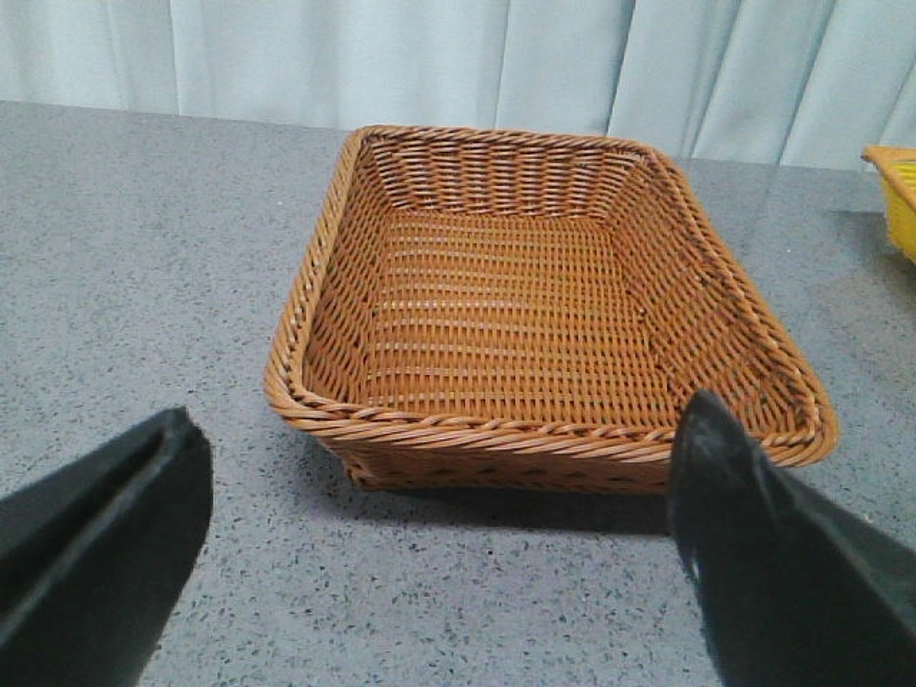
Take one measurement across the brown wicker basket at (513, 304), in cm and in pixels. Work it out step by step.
Real span ≈ 24.2 cm
Opposite edges: (286, 306), (768, 313)
Span in pixels = √((768 - 286)² + (313 - 306)²) = 482 px
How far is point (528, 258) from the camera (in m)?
0.502
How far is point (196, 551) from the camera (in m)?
0.096
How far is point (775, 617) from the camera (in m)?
0.079
